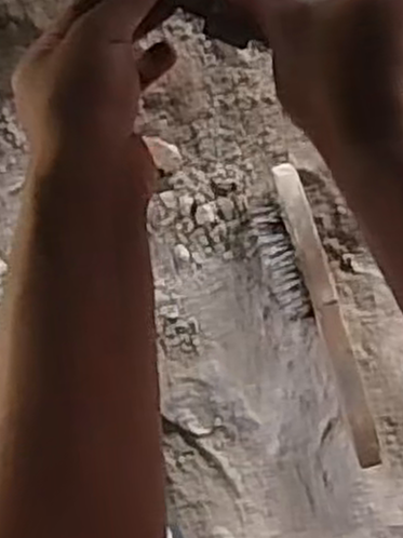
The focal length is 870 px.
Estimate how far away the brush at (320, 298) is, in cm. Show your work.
Opposite edges: (281, 163), (375, 466)
Physical span across the view ~ 25.1 cm
Span in the image = sqrt((375 - 281)**2 + (466 - 163)**2) = 317 px
Distance = focal length * physical span / span in the image = 870 * 25.1 / 317 = 68.9 cm
